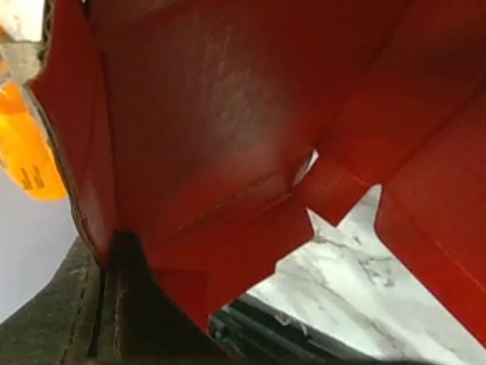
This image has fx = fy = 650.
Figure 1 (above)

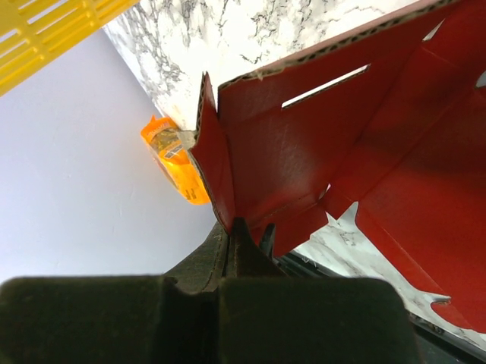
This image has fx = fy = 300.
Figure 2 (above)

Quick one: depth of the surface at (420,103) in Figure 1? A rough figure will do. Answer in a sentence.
Its depth is about 0.17 m.

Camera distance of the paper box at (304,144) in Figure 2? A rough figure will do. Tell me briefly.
Depth: 0.13 m.

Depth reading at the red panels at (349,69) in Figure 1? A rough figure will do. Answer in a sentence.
Its depth is about 0.16 m.

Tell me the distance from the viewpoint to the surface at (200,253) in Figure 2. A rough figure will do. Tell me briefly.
Maybe 0.10 m.

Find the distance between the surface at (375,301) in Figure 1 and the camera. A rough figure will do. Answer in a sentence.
That's 0.29 m.

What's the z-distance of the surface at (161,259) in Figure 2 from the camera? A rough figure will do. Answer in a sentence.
I'd estimate 0.75 m.

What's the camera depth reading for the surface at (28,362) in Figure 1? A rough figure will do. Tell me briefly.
Close to 0.07 m.

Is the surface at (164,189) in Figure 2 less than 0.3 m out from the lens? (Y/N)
N

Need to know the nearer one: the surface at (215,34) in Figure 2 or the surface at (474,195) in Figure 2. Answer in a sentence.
The surface at (474,195) in Figure 2 is nearer.

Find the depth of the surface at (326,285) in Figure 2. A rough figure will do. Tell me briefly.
Approximately 0.03 m.

